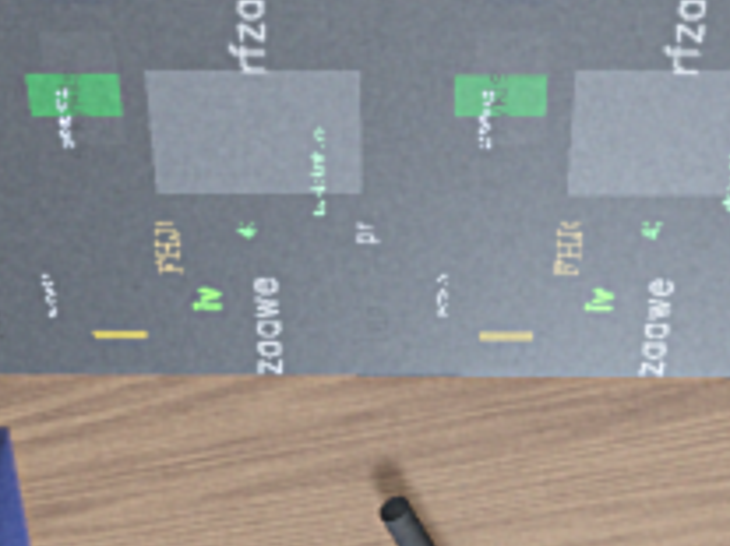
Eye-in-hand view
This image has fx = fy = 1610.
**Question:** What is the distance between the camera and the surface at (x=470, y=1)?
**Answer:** ~217 millimetres

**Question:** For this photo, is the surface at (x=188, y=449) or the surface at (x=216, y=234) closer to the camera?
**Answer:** The surface at (x=216, y=234)

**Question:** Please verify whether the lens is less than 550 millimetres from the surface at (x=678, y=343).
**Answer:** Yes

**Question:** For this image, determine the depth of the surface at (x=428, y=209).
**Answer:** ~238 millimetres

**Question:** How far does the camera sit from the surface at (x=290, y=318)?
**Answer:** ~251 millimetres

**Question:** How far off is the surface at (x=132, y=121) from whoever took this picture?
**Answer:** ~230 millimetres

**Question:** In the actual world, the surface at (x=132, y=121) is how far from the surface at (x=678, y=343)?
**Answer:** ~92 millimetres

